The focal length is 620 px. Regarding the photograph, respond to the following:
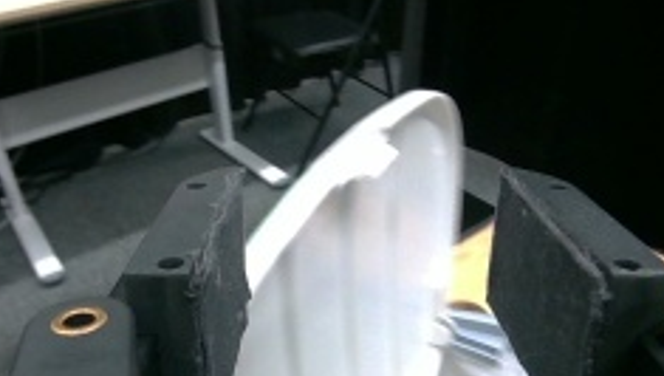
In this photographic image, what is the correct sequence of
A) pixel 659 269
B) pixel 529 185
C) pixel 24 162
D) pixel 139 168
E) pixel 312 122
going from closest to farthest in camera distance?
1. pixel 659 269
2. pixel 529 185
3. pixel 24 162
4. pixel 139 168
5. pixel 312 122

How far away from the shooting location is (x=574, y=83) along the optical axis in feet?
4.339

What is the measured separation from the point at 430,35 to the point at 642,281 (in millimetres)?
1549

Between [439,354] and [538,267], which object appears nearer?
[538,267]

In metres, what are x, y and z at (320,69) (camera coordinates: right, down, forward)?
(-0.049, -0.508, 2.700)

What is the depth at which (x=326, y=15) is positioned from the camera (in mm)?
2277

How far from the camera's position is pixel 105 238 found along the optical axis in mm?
1860

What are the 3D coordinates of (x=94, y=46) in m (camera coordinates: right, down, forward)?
(-0.788, -0.466, 2.068)

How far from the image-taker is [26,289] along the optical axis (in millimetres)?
1655

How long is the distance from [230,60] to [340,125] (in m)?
0.492

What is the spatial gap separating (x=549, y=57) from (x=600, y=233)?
1.377 metres

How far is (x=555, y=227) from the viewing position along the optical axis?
90 mm

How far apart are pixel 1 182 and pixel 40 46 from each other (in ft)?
1.468

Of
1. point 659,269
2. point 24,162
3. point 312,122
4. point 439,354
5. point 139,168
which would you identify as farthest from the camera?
point 312,122

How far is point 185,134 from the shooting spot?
2444 millimetres

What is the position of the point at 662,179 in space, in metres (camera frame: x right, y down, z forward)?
(0.646, -0.015, 1.202)

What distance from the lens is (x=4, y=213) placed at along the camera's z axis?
1948mm

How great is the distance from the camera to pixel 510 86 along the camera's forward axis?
4.877 ft

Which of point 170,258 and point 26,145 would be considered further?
point 26,145

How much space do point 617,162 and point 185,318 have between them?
53.26 inches

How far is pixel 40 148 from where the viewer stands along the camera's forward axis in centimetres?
214.8

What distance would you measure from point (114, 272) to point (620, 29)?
1.390 m

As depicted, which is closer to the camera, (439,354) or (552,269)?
(552,269)
